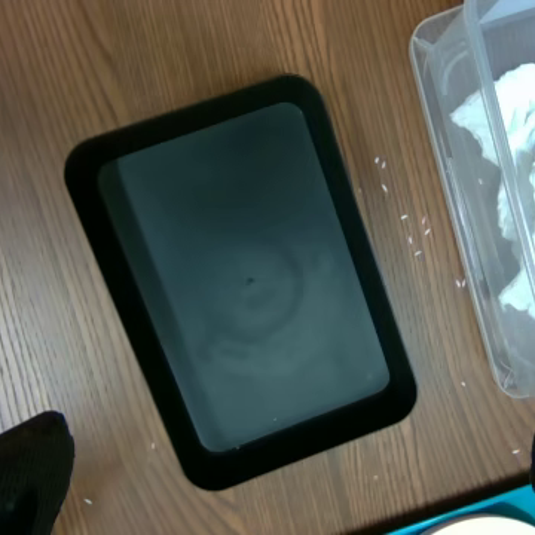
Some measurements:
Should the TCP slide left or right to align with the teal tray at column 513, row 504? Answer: right
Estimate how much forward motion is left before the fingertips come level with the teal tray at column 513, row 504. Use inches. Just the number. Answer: 8.8
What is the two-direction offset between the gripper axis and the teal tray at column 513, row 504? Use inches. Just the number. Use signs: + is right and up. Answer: (7.4, -12.1)
